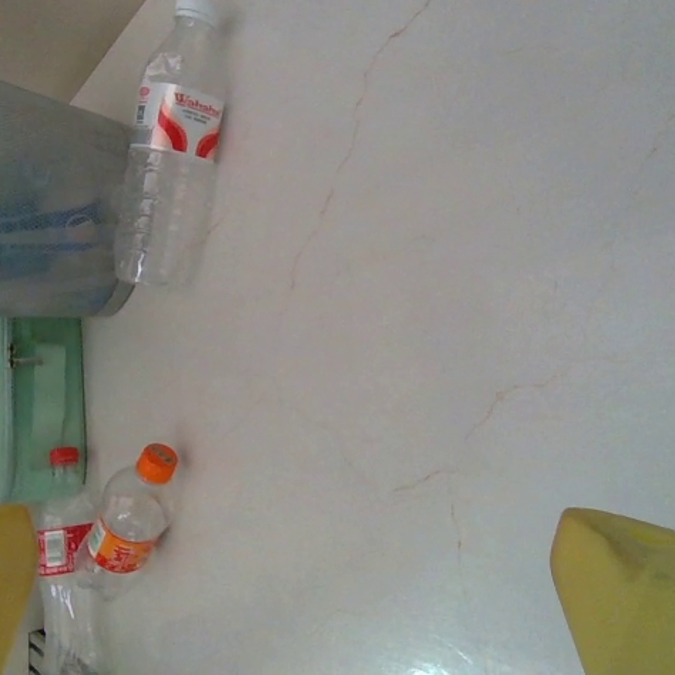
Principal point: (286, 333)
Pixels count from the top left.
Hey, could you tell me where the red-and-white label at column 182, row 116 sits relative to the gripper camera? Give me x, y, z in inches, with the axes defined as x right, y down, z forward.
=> (-3.1, -6.4, 16.5)
